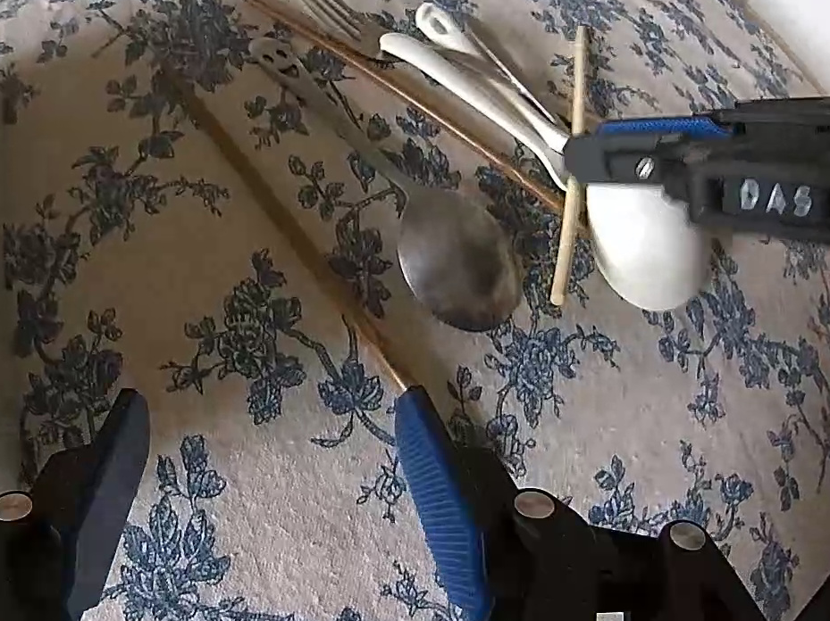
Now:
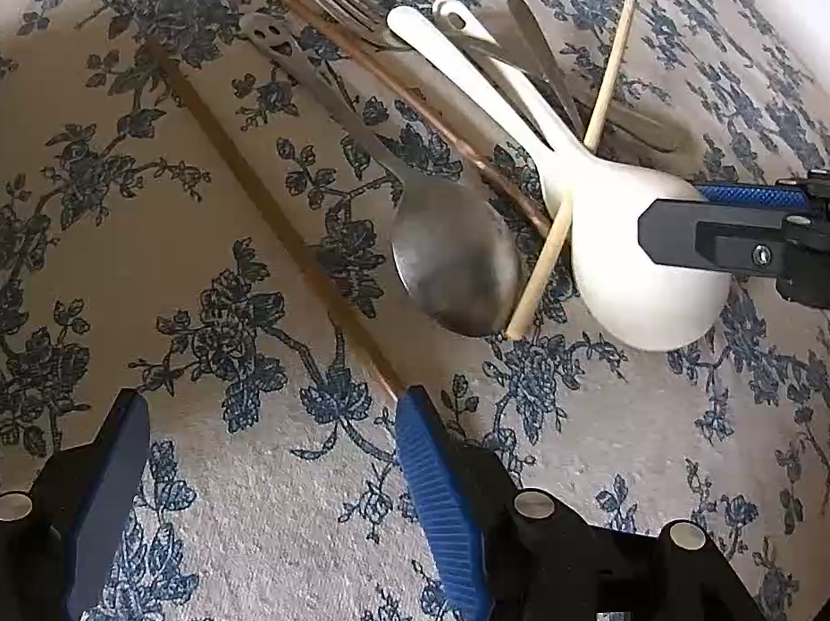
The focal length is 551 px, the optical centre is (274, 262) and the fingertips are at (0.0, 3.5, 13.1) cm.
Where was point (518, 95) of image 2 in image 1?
[512, 105]
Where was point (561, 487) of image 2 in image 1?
[561, 471]
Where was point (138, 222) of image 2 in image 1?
[162, 237]
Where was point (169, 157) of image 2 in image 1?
[189, 175]
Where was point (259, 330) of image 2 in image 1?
[279, 332]
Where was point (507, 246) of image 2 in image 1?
[504, 249]
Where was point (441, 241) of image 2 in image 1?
[443, 246]
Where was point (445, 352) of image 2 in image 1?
[449, 348]
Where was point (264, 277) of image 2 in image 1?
[282, 284]
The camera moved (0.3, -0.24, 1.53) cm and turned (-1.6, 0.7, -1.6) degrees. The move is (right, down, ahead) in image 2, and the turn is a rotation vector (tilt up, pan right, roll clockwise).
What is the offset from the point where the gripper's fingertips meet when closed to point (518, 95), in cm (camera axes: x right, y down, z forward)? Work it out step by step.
In image 1: (512, 105)
Lens distortion: too large to triangulate
Depth by eye ≈ 19.1 cm
Right of the camera ≈ 9.4 cm
Down from the camera ≈ -6.5 cm
From the fingertips = (right, down, depth) − fingertips = (9.4, -6.5, 19.1) − (0.0, 3.5, 13.1) = (9.4, -10.0, 6.0) cm
Between the fingers? no
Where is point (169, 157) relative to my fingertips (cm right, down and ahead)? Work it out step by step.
In image 1: (189, 175)
Lens distortion: too large to triangulate
Depth by eye ≈ 18.5 cm
Right of the camera = (x − centre x) × depth / focal length = (169 − 274) × 18.5 / 551 = -3.5 cm
Down from the camera = (y − centre y) × depth / focal length = (157 − 262) × 18.5 / 551 = -3.5 cm
From the fingertips = (right, down, depth) − fingertips = (-3.5, -3.5, 18.5) − (0.0, 3.5, 13.1) = (-3.5, -7.0, 5.4) cm
Between the fingers? no
